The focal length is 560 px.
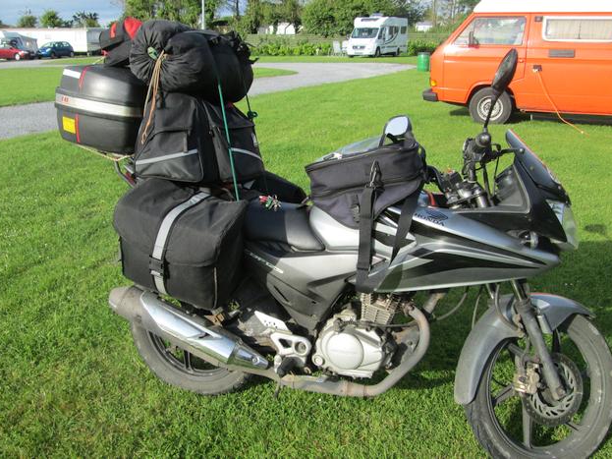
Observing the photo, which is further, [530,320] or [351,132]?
[351,132]

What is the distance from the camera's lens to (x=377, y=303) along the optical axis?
99.8 inches

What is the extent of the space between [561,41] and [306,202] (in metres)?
9.03

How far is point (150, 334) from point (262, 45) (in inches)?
1739

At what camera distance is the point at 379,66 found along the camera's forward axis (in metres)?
28.1

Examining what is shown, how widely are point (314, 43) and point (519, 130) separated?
131ft

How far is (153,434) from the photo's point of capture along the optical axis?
269 centimetres

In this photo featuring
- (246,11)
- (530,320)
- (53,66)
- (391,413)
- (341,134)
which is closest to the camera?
(530,320)

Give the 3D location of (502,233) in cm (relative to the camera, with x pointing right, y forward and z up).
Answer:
(79, 229, -2)

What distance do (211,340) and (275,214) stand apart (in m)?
0.68

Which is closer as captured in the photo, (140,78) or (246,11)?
(140,78)

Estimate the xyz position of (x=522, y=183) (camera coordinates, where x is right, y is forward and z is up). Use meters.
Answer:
(0.87, 2.29, 0.19)

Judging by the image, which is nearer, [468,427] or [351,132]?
[468,427]

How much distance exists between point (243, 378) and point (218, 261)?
84cm

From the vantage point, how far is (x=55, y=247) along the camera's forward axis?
477cm

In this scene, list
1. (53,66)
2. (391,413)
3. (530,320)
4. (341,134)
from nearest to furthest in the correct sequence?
(530,320)
(391,413)
(341,134)
(53,66)

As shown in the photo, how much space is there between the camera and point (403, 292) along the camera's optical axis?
8.12 ft

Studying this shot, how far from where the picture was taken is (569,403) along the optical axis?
8.21ft

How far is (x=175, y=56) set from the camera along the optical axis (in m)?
2.58

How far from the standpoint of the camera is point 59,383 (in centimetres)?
301

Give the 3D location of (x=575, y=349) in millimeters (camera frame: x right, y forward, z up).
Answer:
(1431, 3038, -638)

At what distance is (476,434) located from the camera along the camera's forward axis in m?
2.46

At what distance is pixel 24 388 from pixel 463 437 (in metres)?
2.30
